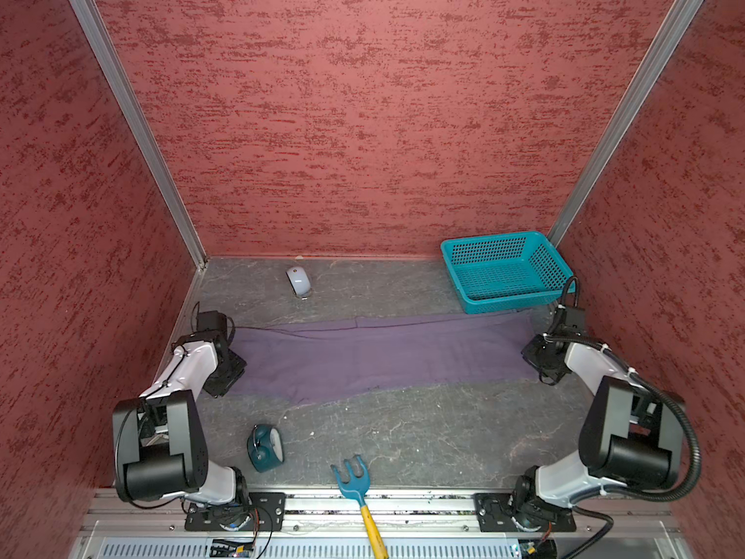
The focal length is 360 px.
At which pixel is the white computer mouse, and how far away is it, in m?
(297, 275), 1.071 m
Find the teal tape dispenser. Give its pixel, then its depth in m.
(265, 444), 0.768 m
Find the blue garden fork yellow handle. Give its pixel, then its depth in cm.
(357, 488), 76.6 cm
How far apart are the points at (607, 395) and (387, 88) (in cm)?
75.6
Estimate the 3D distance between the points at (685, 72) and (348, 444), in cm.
108.0
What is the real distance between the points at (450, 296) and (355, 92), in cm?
64.6
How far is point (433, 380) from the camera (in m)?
0.94
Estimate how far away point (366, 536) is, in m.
0.72
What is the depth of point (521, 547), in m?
0.73
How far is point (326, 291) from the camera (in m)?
1.15
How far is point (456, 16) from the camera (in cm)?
72.9
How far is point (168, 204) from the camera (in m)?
1.07
